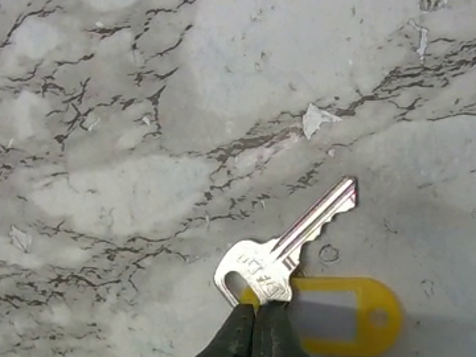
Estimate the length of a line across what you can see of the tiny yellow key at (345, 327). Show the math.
Real size ~ 2.3 cm
Endpoints: (345, 278), (345, 356)
Apparent size = 356 - 278 = 78 px
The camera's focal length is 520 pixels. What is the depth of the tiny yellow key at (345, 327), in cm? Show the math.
Distance = focal length * real size / apparent size = 520 * 2.3 / 78 = 15.3 cm
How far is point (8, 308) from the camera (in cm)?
20.3
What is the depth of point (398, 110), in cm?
13.5
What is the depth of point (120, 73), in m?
0.166
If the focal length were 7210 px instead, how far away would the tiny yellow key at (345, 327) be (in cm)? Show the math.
Distance = focal length * real size / apparent size = 7210 * 2.3 / 78 = 212.6 cm
